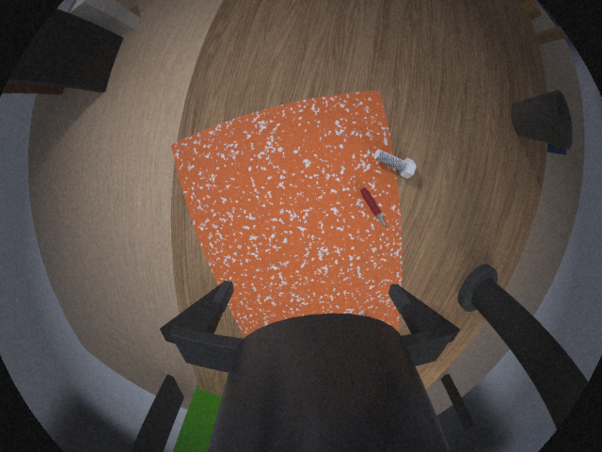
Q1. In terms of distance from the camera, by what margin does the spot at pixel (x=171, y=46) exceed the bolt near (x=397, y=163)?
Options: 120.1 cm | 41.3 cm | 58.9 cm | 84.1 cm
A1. 58.9 cm

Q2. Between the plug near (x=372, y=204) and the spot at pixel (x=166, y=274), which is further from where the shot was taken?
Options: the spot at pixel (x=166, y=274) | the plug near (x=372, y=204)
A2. the spot at pixel (x=166, y=274)

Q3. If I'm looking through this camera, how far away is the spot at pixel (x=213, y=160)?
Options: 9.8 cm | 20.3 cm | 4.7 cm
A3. 20.3 cm

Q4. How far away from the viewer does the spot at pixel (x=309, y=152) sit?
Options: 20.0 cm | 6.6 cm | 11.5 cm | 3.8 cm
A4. 20.0 cm

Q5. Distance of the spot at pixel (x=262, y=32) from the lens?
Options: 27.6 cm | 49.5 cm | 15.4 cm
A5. 15.4 cm

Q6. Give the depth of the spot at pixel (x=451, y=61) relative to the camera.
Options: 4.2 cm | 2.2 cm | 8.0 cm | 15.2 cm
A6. 15.2 cm

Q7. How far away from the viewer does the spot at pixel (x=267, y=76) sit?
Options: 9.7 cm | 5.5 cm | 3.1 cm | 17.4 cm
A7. 17.4 cm

